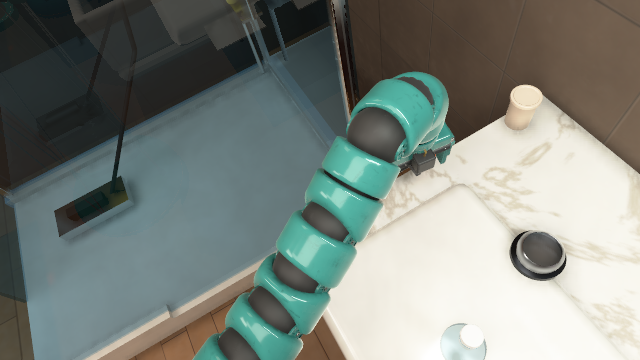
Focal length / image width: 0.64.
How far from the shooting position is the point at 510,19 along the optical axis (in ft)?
3.15

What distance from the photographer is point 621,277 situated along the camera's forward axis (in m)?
0.76

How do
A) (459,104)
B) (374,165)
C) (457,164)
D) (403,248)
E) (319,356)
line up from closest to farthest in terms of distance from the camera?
(374,165) → (403,248) → (457,164) → (459,104) → (319,356)

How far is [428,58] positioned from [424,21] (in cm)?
13.4

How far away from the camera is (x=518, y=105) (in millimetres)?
883

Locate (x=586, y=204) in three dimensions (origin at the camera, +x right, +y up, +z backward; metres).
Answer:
(0.542, -0.050, -0.843)

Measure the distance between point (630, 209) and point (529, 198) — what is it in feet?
0.61

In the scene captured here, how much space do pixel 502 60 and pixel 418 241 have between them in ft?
1.81

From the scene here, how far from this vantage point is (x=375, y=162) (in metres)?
0.46

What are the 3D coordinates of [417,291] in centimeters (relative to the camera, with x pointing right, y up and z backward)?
(18.7, -21.3, -79.2)

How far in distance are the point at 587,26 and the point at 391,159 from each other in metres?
0.60

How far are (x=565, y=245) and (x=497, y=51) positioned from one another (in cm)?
52.1

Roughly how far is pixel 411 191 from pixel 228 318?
54.0cm

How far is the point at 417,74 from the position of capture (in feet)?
1.76

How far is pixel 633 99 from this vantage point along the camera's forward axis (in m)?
0.78

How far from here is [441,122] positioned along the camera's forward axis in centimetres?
57.5

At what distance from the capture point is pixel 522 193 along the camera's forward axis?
34.52 inches

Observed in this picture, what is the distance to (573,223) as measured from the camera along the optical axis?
32.59 inches

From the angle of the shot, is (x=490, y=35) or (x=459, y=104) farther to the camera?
(x=459, y=104)

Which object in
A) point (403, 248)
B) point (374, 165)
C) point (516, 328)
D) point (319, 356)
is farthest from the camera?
point (319, 356)

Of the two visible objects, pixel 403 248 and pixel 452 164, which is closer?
pixel 403 248

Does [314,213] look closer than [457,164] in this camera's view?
Yes

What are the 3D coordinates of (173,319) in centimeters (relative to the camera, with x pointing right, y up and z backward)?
(-60.1, -57.2, -169.8)
